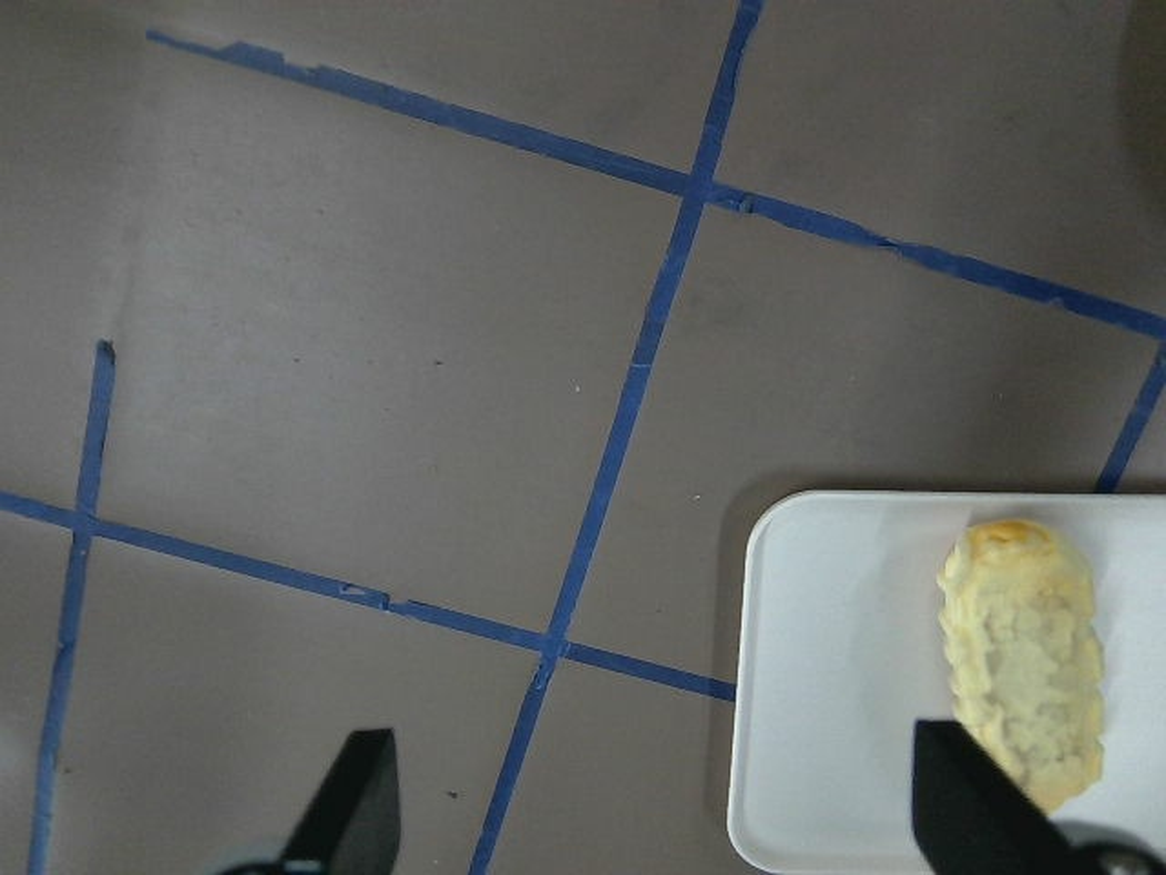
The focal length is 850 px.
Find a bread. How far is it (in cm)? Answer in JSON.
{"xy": [1022, 648], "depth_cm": 38.7}
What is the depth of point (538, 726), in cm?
44.8
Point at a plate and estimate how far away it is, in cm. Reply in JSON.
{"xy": [840, 669], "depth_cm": 43.5}
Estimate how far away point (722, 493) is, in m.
0.414
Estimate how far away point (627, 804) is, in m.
0.459
